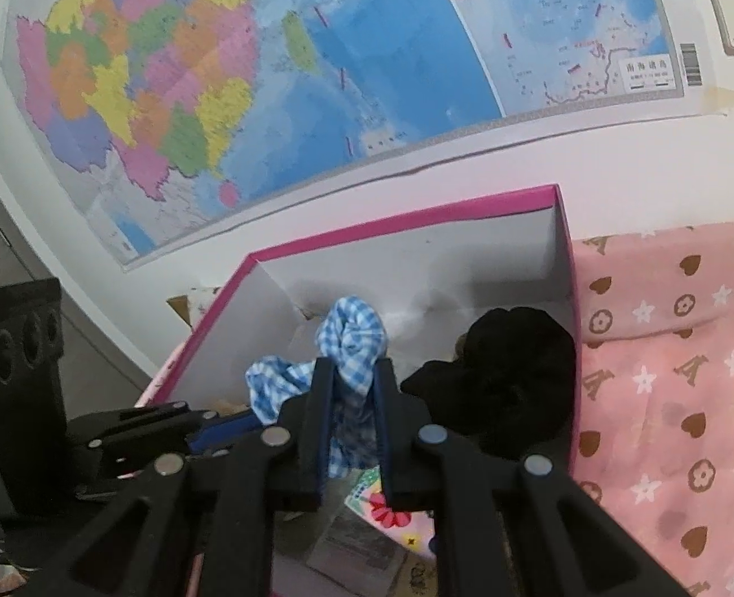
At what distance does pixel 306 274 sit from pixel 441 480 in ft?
0.926

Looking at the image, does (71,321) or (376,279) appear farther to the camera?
(71,321)

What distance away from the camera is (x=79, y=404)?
1.001 metres

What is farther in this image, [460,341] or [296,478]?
[460,341]

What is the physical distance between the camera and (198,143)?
0.959ft

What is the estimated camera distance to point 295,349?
0.367 m

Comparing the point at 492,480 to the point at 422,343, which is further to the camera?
the point at 422,343

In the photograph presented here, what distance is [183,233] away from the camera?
426mm

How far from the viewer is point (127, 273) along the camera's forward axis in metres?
0.647

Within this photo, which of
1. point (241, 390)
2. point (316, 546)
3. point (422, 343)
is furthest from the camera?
point (241, 390)

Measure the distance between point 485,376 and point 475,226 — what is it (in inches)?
3.90

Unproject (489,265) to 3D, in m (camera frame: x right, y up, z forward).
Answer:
(0.090, 0.024, 0.242)

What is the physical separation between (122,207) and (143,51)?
1.000ft

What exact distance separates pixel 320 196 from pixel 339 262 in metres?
0.061

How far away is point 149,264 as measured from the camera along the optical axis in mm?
552

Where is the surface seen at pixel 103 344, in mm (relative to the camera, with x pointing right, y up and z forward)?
(-1104, -208, 1147)

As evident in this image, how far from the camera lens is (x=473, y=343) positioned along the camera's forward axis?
219 mm

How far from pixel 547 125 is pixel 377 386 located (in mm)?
190

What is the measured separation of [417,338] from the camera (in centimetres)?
29.7

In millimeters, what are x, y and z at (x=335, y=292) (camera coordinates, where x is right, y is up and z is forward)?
(-30, 6, 336)

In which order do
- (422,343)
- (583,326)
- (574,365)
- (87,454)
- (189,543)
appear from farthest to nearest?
(422,343) > (583,326) > (574,365) > (87,454) > (189,543)

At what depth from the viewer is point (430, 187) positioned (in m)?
0.249

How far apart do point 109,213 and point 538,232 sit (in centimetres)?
64.7
